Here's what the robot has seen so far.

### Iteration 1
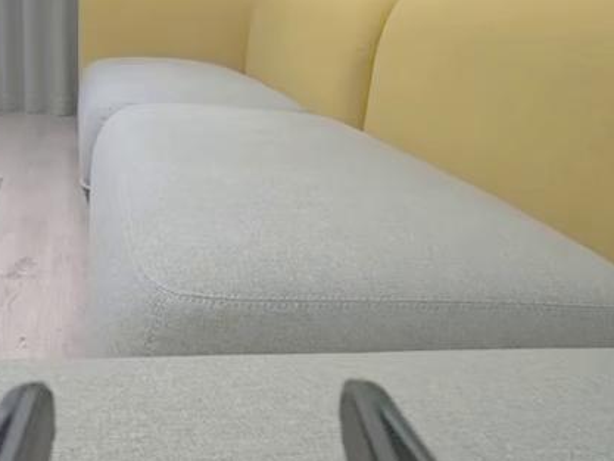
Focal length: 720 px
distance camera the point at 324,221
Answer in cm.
76.3 cm.

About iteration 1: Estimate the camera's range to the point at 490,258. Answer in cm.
75.1 cm.


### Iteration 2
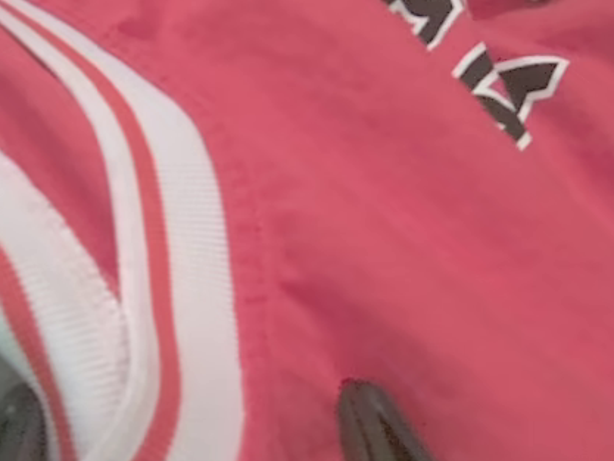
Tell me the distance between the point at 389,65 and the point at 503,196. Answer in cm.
3.4 cm.


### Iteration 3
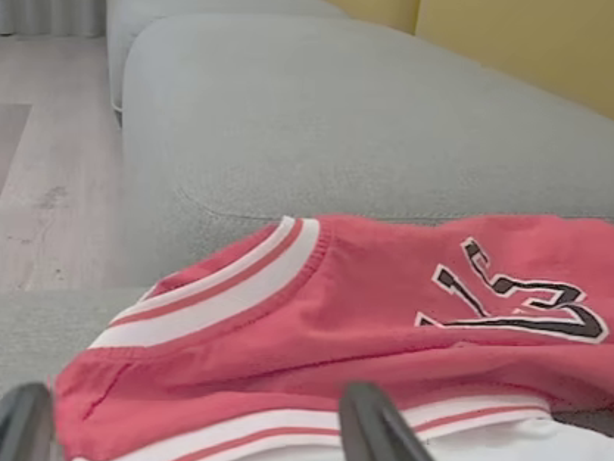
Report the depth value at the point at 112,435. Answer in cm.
21.7 cm.

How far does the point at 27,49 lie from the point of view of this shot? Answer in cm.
292.8 cm.

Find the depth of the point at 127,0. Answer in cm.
190.1 cm.

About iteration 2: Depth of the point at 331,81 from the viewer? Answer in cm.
14.7 cm.


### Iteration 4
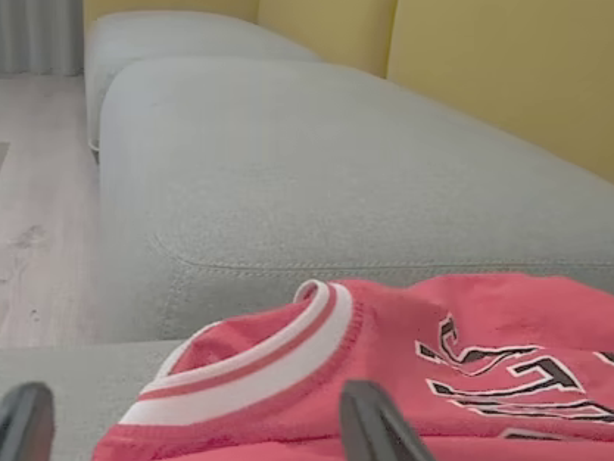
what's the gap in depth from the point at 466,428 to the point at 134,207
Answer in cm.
45.3 cm.

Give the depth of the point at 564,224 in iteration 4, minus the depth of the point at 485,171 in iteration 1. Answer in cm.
-51.0 cm.


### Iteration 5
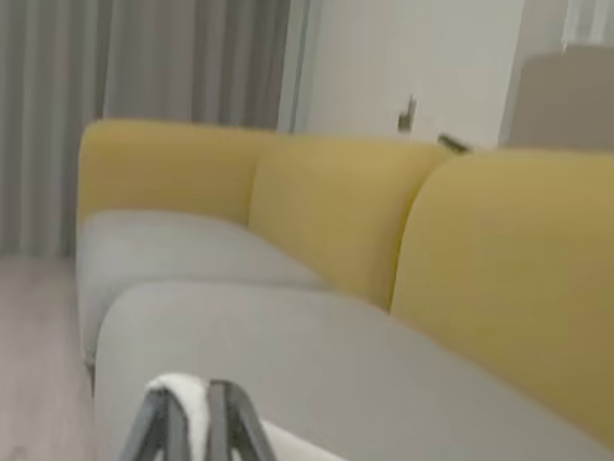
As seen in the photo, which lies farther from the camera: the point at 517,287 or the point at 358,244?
The point at 358,244.

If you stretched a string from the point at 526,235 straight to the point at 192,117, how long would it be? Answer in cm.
244.4 cm.


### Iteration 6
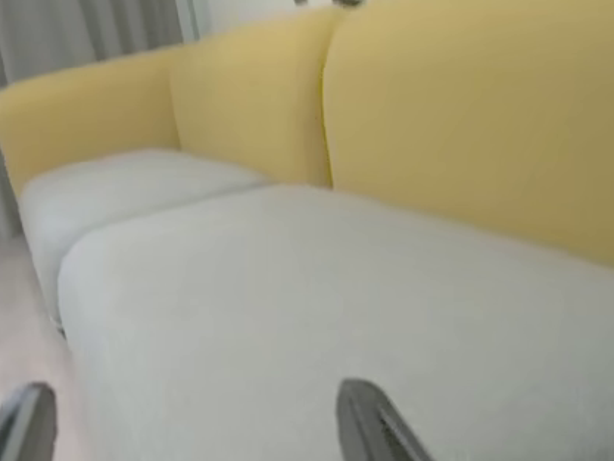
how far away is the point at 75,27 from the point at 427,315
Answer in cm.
291.4 cm.

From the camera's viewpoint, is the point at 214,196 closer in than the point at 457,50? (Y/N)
N.

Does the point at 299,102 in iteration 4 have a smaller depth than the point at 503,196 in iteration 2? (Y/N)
N.

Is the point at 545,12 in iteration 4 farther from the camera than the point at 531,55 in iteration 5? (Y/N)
N.

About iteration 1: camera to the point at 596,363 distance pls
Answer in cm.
48.0 cm.

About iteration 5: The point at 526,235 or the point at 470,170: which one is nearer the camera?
The point at 526,235.

